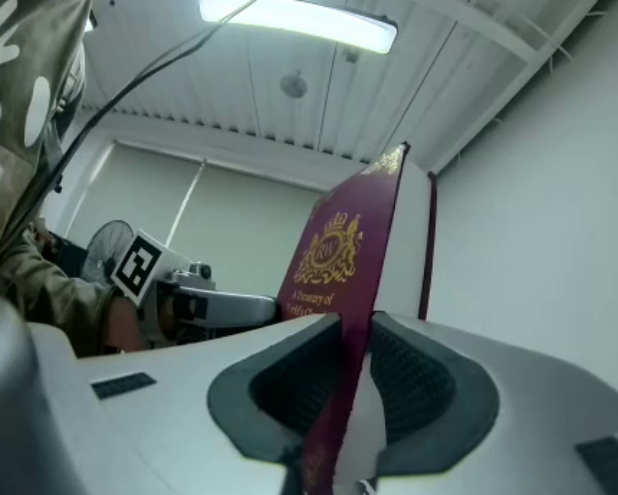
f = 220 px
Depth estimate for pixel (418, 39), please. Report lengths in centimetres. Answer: 90.2cm
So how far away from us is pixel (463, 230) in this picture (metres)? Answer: 1.537m
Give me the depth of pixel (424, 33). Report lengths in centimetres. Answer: 84.8cm
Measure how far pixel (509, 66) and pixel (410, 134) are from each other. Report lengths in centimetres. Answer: 107.3cm
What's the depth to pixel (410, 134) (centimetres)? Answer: 174.6cm
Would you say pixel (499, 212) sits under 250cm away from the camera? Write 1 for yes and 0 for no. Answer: 1
